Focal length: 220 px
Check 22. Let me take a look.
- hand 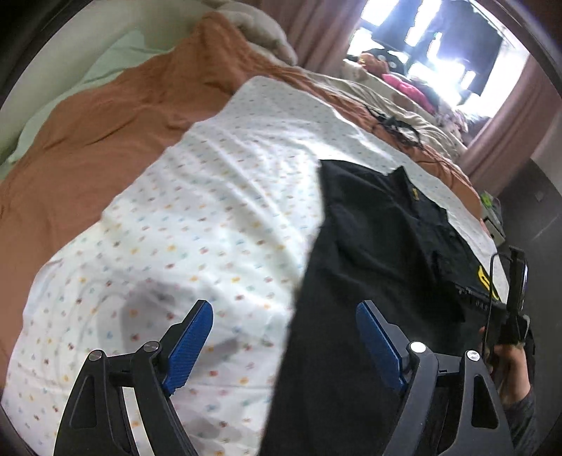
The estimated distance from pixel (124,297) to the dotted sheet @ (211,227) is 14.1 cm.
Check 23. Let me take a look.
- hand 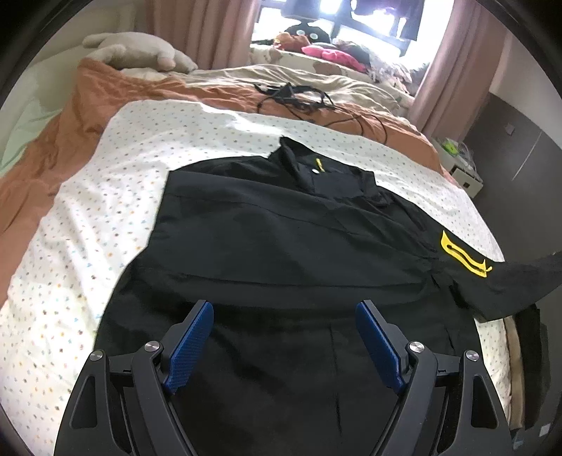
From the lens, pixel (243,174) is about 37.9 cm away.
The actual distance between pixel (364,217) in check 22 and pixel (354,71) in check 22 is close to 131.8 cm.
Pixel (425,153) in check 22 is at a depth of 63.2 cm.
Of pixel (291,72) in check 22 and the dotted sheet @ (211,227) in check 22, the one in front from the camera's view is the dotted sheet @ (211,227) in check 22.
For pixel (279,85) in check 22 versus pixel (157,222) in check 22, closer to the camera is pixel (157,222) in check 22.
